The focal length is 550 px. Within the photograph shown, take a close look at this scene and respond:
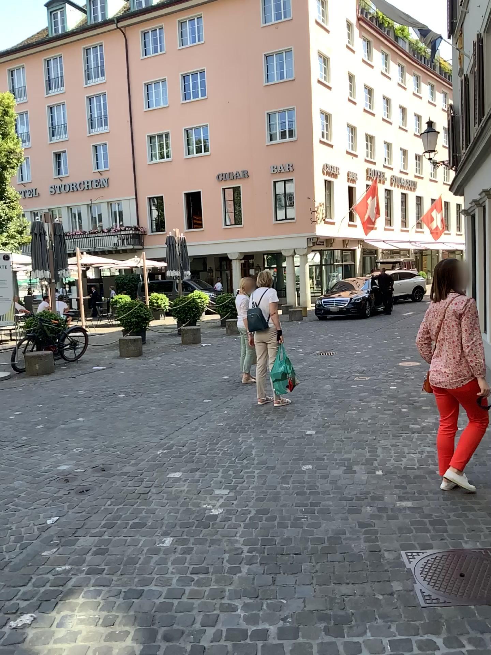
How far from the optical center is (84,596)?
2.78m

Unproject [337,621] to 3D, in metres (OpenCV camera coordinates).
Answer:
(0.41, 1.33, 2.45)

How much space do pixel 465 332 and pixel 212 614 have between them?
2.29 meters

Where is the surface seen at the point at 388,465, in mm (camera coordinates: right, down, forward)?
(1130, 1113, 4340)

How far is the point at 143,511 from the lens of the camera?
12.3ft

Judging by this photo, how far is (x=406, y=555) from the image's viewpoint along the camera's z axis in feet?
9.71

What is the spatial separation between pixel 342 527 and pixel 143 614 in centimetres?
132

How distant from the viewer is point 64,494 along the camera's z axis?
416cm

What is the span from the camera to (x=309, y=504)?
372 cm

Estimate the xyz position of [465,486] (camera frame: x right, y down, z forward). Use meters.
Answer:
(1.49, 1.09, 3.72)

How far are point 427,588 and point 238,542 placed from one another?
1.10 metres

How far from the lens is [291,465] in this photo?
4496 mm

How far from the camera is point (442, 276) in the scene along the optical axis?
361 cm

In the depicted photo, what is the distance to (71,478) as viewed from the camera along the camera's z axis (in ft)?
14.7

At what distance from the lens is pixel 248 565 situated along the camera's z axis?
2.97 metres
